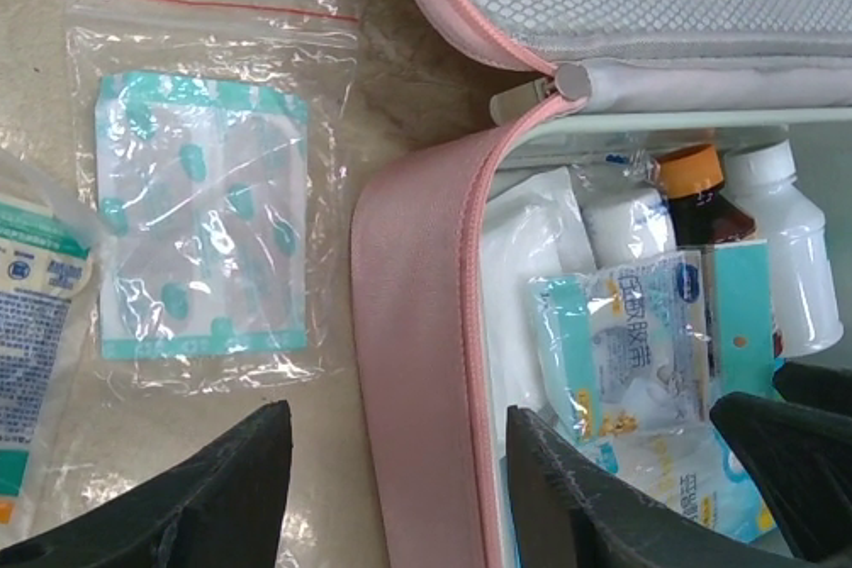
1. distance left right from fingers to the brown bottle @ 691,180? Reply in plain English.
Looks like 11.7 cm to the right.
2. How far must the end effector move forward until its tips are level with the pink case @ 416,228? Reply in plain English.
6.7 cm forward.
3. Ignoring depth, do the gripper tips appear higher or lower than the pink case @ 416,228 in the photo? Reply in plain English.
In the photo, the gripper tips appear lower than the pink case @ 416,228.
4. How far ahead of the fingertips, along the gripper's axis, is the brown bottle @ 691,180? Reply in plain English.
14.2 cm from the fingertips.
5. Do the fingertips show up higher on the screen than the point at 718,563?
Yes.
